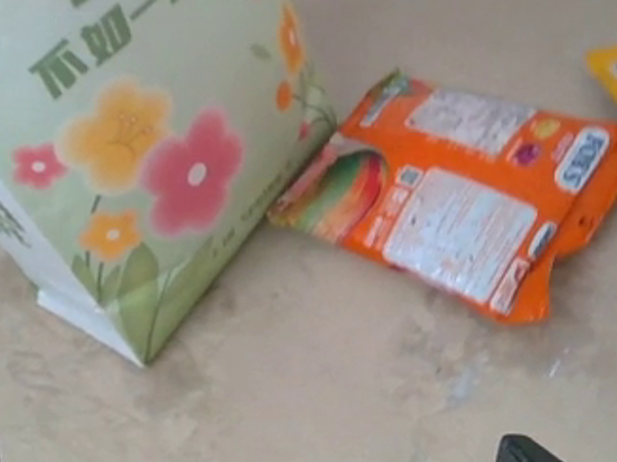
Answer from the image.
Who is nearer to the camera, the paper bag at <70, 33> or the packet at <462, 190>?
the paper bag
